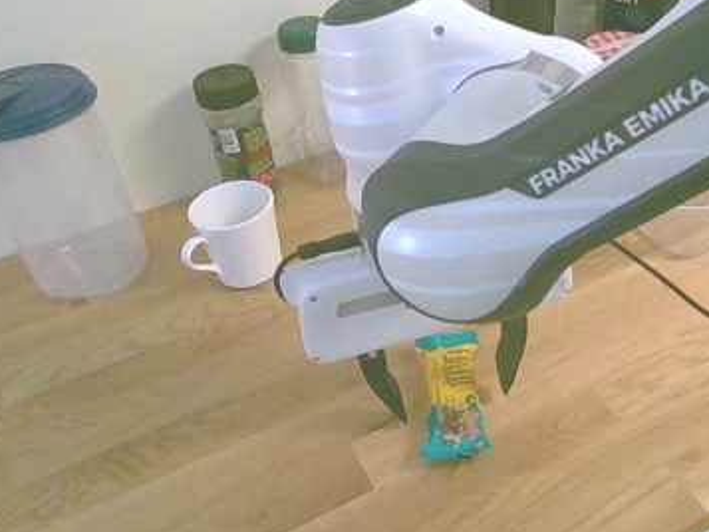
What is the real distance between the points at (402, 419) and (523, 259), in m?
0.329
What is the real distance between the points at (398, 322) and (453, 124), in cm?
22.0
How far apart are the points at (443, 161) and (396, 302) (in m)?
0.225
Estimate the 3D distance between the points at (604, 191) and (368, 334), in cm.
28.9
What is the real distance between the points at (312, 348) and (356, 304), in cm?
4.6
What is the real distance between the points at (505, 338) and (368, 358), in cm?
10.5
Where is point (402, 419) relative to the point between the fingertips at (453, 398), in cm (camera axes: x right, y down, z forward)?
-4.1, 1.4, -1.7
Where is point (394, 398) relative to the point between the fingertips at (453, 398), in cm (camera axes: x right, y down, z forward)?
-4.6, -0.8, -3.4
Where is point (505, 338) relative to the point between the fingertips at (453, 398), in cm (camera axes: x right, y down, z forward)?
4.0, -5.5, -4.3
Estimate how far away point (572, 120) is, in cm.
29.8
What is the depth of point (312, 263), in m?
0.524
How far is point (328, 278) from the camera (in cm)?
51.9
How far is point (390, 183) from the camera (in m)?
0.354
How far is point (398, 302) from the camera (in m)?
0.543
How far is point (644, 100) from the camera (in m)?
0.283
